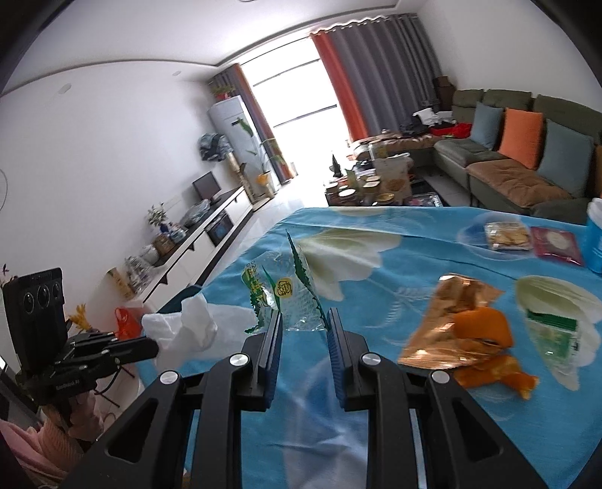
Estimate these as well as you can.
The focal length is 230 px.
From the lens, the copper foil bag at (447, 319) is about 0.16m away.
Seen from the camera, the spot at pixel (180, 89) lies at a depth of 2.29m.
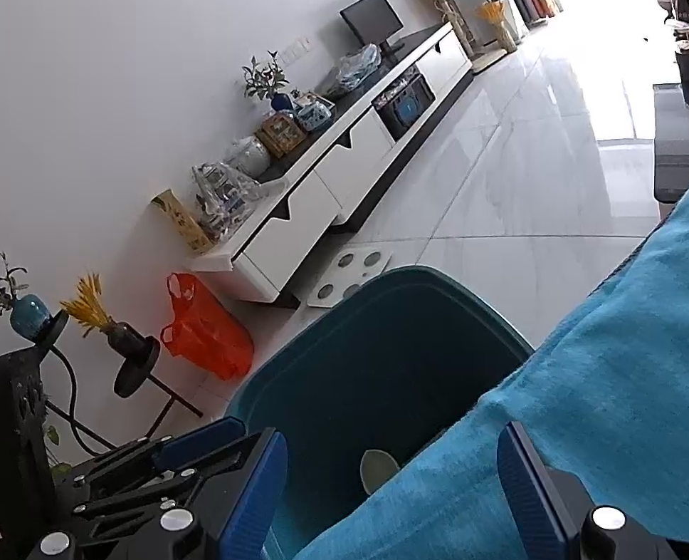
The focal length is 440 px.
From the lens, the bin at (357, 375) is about 0.35m away.
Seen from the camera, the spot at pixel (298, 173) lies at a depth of 1.66m.
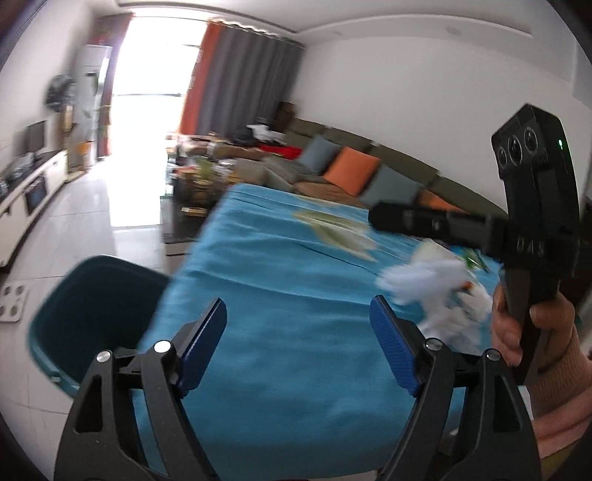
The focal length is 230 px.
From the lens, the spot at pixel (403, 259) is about 0.36m away.
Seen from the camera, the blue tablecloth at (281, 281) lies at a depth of 0.23m.
